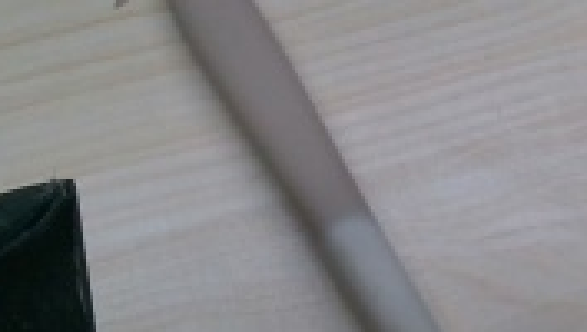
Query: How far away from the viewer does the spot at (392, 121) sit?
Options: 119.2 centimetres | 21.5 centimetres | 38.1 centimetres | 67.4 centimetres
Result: 21.5 centimetres
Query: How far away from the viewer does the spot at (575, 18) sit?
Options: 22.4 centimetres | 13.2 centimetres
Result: 22.4 centimetres
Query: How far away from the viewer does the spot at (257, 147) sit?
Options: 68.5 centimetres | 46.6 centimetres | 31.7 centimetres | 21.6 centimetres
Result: 21.6 centimetres
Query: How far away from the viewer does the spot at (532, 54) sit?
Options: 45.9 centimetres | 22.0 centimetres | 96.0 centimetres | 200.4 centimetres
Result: 22.0 centimetres
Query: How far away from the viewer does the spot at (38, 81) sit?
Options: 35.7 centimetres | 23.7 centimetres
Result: 23.7 centimetres
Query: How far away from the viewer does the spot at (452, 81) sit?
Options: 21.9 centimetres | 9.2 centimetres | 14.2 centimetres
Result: 21.9 centimetres
